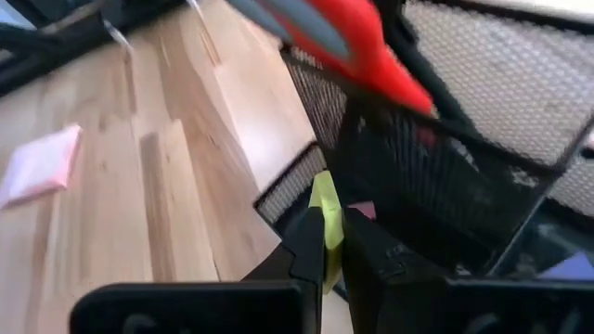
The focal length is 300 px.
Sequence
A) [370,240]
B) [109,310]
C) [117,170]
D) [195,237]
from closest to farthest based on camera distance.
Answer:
[109,310]
[370,240]
[195,237]
[117,170]

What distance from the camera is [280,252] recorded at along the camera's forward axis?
0.070 meters

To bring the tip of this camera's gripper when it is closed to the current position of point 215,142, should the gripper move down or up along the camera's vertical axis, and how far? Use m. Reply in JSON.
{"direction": "up", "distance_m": 0.039}

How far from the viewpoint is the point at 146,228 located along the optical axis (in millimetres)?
222

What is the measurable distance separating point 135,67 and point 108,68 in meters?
0.046

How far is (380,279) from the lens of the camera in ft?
0.192

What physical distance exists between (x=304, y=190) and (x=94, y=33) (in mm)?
399

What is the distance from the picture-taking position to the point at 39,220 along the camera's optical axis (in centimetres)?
25.7

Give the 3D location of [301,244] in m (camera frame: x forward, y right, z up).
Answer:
(0.074, -0.001, -0.019)

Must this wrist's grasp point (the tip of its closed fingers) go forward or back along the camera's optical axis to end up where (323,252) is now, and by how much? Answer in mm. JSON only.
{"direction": "back", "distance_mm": 36}

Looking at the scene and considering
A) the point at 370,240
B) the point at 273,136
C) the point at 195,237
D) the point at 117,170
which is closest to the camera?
the point at 370,240

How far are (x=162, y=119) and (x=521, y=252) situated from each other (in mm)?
292

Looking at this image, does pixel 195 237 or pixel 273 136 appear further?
pixel 273 136

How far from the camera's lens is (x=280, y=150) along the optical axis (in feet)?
0.744

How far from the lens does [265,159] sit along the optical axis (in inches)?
8.90

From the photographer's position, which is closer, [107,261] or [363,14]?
[363,14]

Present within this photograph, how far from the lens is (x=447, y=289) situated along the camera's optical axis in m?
0.036

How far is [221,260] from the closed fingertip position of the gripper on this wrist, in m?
0.111

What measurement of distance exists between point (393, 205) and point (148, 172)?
0.201 metres

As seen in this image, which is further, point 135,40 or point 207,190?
point 135,40

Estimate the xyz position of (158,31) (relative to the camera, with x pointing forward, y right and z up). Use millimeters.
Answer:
(385, -188, 176)

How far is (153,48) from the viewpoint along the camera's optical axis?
36.4 cm

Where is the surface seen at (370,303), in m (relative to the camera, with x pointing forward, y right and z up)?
(0.065, 0.015, -0.029)

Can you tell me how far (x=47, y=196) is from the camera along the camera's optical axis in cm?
27.2

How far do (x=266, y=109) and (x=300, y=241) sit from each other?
0.636 feet

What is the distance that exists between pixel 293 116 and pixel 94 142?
0.209 m

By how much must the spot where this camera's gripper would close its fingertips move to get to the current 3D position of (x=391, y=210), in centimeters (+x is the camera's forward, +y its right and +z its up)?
(5.9, 3.9, -0.5)
